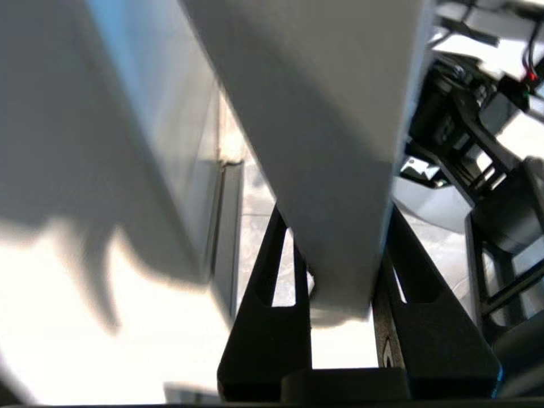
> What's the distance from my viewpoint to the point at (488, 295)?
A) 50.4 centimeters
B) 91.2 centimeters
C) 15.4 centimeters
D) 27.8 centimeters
A
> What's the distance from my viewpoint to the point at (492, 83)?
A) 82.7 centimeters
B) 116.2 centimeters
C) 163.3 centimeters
A
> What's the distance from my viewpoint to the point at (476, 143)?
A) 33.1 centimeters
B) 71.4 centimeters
B
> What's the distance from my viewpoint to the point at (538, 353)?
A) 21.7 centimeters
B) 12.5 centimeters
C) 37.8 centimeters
C
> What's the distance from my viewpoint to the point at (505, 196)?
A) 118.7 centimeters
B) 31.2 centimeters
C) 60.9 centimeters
C
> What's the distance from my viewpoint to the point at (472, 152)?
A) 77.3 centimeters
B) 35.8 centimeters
A
